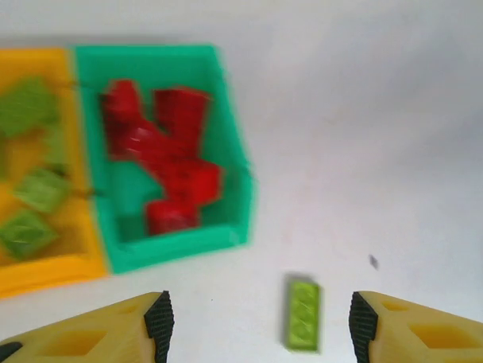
Would a move to the left bring the gripper in line with the orange-yellow bin near (48,271)?
Options: Yes | No
Answer: Yes
How far ahead of the fingertips, along the gripper's axis, is the orange-yellow bin near (48,271)?
Options: 0.257m | 0.112m | 0.170m | 0.074m
Answer: 0.112m
